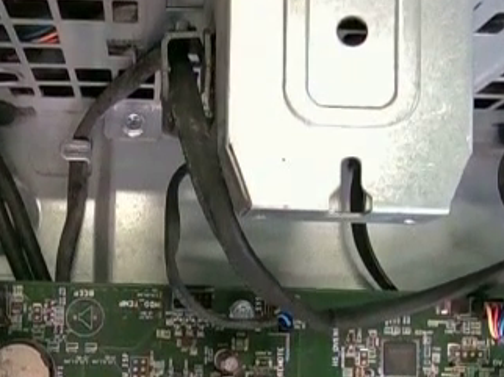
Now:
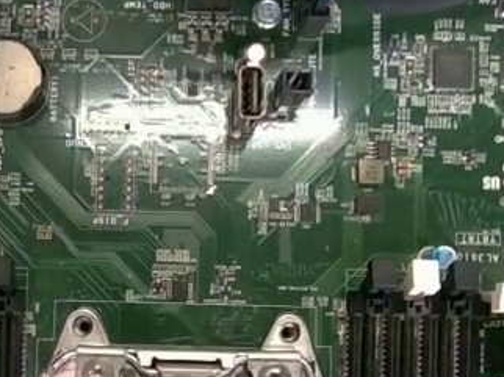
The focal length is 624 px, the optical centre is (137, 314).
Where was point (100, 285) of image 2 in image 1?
out of view
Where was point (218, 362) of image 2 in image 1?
out of view
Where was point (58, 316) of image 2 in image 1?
out of view
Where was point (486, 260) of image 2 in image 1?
out of view
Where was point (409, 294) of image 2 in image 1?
out of view
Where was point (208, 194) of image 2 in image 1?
out of view
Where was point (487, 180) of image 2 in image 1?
out of view
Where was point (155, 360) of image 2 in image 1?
out of view
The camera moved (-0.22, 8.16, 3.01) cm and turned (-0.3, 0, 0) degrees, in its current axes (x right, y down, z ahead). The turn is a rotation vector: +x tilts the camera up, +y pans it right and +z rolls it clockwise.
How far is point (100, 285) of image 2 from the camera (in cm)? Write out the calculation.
Same point in image 1: out of view, so can't triangulate
Depth by eye ≈ 16.9 cm
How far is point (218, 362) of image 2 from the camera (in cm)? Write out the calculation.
Same point in image 1: out of view, so can't triangulate
Depth by eye ≈ 16.4 cm
